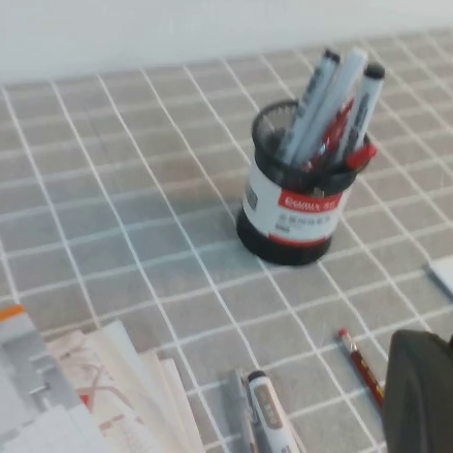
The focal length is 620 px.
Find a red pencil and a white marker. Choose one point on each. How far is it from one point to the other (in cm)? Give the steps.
Red pencil: at (363, 367), depth ≈ 44.7 cm
White marker: at (315, 93), depth ≈ 42.6 cm
Offset in the image plane ≈ 19.5 cm
Depth offset = 44.7 - 42.6 = 2.1 cm
Total distance = sqrt(offset in the image plane^2 + depth offset^2) = sqrt(19.5^2 + 2.1^2) = 19.6 cm
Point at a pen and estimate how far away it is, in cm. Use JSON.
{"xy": [246, 416], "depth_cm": 41.3}
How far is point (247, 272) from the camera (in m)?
0.503
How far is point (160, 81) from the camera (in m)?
0.667
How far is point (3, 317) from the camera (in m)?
0.396
